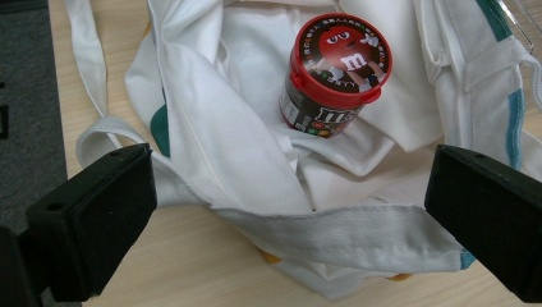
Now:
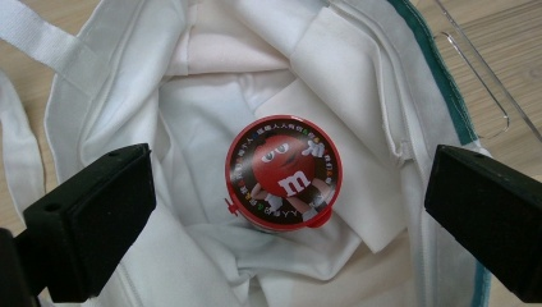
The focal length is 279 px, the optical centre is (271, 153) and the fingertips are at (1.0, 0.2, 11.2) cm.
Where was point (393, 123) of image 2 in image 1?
[432, 38]
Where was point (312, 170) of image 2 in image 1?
[368, 55]
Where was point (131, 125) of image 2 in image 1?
[200, 24]
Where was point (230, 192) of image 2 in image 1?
[298, 64]
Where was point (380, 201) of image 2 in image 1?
[411, 120]
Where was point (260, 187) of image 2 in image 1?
[325, 61]
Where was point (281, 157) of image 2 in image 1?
[343, 41]
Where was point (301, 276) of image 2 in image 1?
[339, 170]
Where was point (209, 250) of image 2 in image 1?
[266, 128]
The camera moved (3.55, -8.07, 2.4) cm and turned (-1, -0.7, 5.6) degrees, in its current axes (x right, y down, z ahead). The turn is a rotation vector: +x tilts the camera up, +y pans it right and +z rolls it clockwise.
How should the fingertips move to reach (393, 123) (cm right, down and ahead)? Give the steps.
Same point in image 1: (432, 38)
Lens distortion: small
Corrected for the turn = (432, 38) rotated by (1, 0.7, -5.6) degrees = (425, 16)
Disparity in y = 16 - 123 = -107 px
Pixels from centre = 16 - 153 = -137 px
Depth = (focal length · move down - pixels from centre · move ahead) / disparity = (279 · (-8.07) - (-137) · 2.4) / (-107) = (-2251.53 - (-328.8)) / (-107) = -1922.73 / (-107) = 18.0 cm
Right of the camera = (x - centre x) · depth / focal length = (393 - 271) · 18.0 / 279 = 7.9 cm
Down from the camera = (y - centre y) · depth / focal length = (123 - 153) · 18.0 / 279 = -1.9 cm
From the fingertips = (right, down, depth) - fingertips = (7.9, -1.9, 18.0) - (1.0, 0.2, 11.2) = (6.9, -2.1, 6.8) cm
Between the fingers? no
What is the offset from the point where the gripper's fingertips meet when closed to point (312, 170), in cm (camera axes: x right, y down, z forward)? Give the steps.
Same point in image 1: (368, 55)
Lens distortion: small
Corrected for the turn = (368, 55) rotated by (1, 0.7, -5.6) degrees = (362, 40)
Disparity in y = 40 - 170 = -130 px
Pixels from centre = 40 - 153 = -113 px
Depth = (focal length · move down - pixels from centre · move ahead) / disparity = (279 · (-8.07) - (-113) · 2.4) / (-130) = (-2251.53 - (-271.2)) / (-130) = -1980.33 / (-130) = 15.2 cm
Right of the camera = (x - centre x) · depth / focal length = (312 - 271) · 15.2 / 279 = 2.2 cm
Down from the camera = (y - centre y) · depth / focal length = (170 - 153) · 15.2 / 279 = 0.9 cm
From the fingertips = (right, down, depth) - fingertips = (2.2, 0.9, 15.2) - (1.0, 0.2, 11.2) = (1.2, 0.7, 4.0) cm
Between the fingers? no
